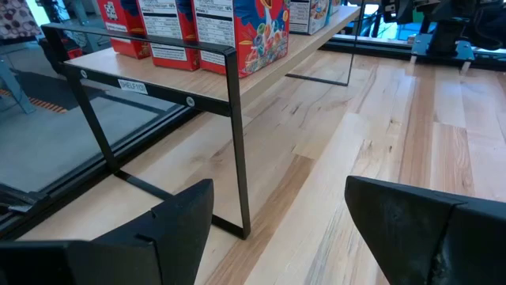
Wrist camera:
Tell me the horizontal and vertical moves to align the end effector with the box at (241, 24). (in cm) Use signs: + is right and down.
-2.0, -7.3
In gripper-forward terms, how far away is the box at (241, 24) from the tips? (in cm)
9.6
